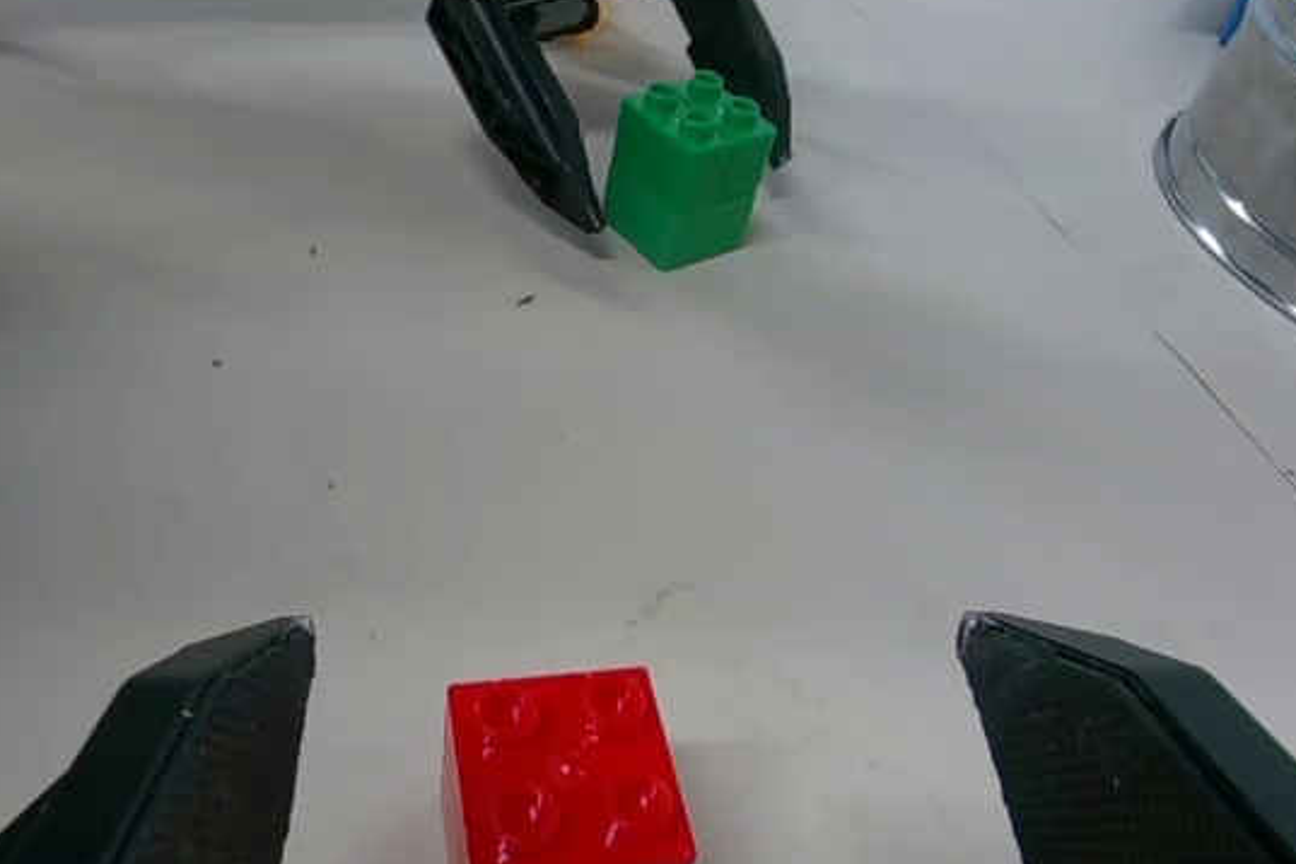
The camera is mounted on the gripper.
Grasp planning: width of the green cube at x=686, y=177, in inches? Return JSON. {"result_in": 1.7}
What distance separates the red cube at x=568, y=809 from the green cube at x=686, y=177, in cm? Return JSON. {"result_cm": 18.8}
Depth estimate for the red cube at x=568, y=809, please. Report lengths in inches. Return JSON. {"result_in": 5.0}
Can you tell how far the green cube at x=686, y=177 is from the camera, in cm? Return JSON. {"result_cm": 25.5}
